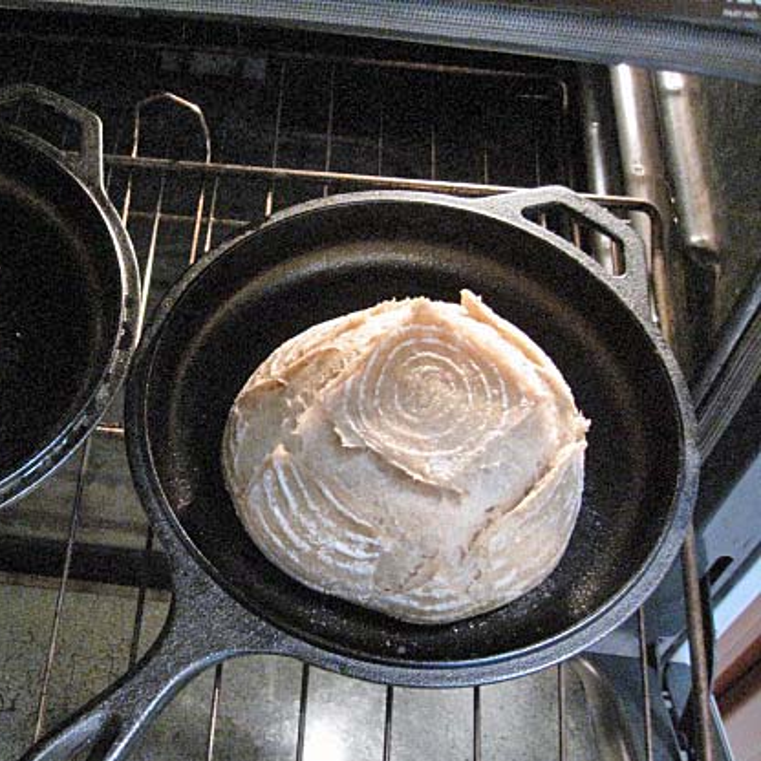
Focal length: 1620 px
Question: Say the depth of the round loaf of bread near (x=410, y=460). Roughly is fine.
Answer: 730 mm.

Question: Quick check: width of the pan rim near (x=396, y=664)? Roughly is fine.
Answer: 253 mm.

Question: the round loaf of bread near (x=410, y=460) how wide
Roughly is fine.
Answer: 165 mm.

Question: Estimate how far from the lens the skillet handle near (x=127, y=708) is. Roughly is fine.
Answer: 689 mm.

